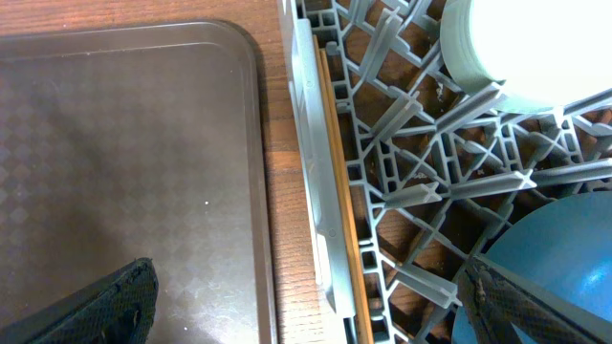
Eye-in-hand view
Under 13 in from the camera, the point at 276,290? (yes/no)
yes
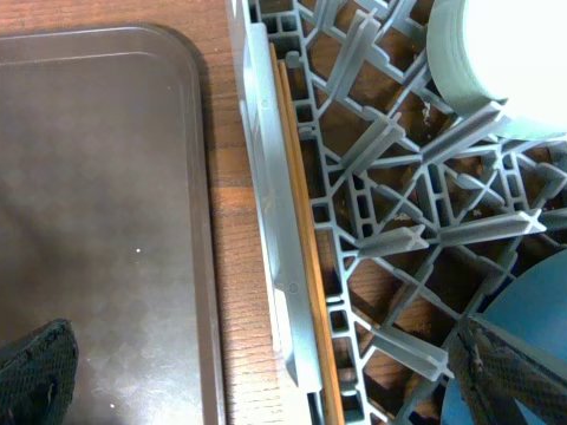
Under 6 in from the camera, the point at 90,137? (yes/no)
no
